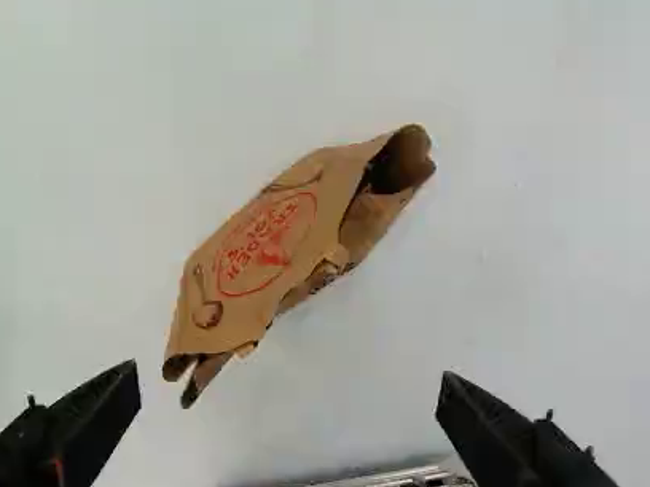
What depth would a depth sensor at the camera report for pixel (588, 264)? 0.725m
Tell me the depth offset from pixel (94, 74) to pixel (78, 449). -0.540m
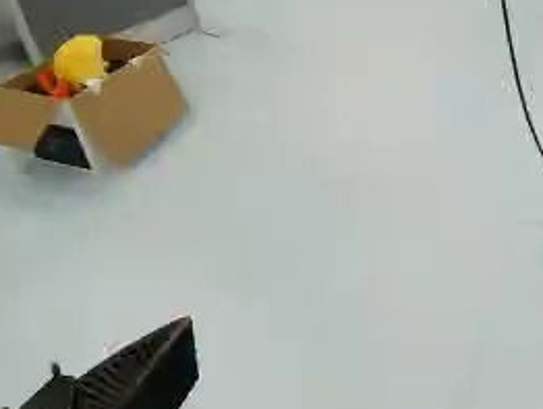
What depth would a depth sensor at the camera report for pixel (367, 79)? 2.262m
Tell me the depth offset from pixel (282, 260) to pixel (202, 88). 0.922m
